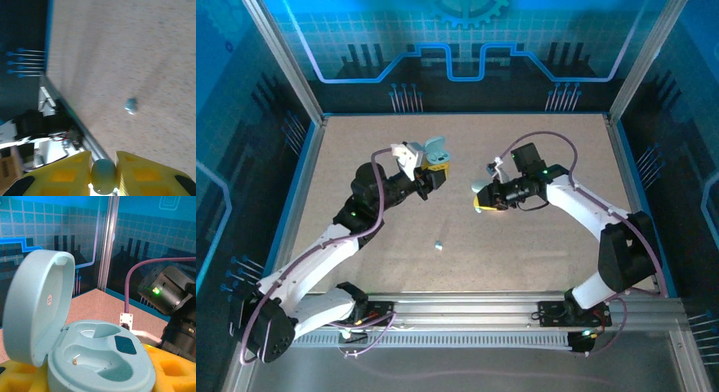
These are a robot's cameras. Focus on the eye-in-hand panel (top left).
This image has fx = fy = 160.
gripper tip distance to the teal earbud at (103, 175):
0.4 in
